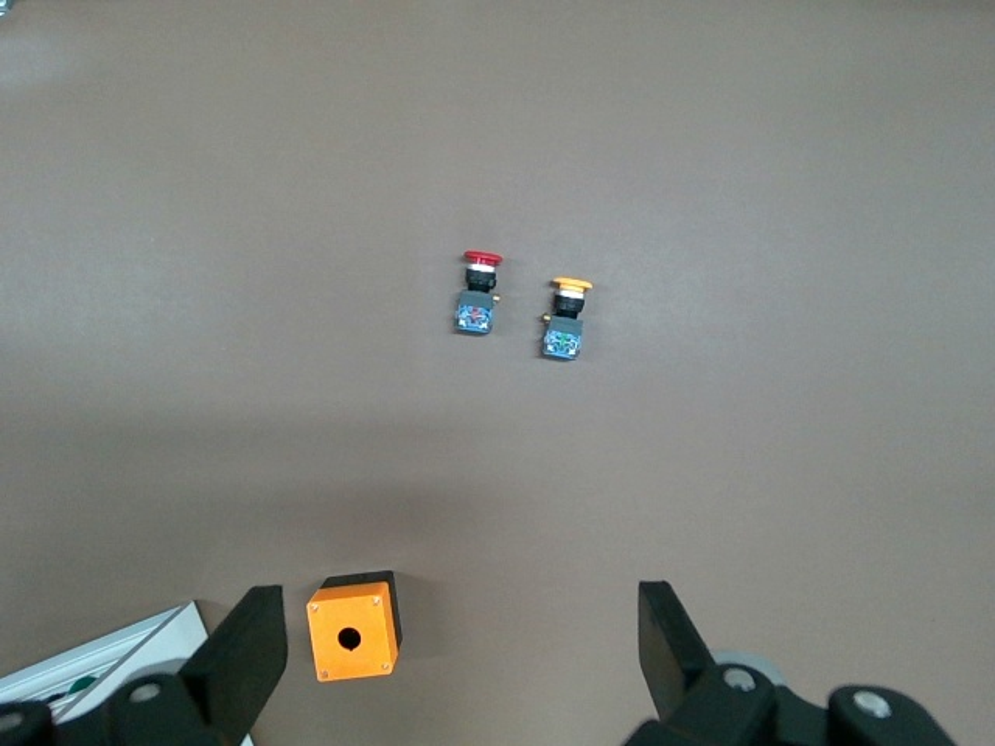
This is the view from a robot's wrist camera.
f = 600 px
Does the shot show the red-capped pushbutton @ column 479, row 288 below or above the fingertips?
above
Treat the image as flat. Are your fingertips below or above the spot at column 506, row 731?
above
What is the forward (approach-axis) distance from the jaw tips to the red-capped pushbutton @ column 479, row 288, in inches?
17.1 inches
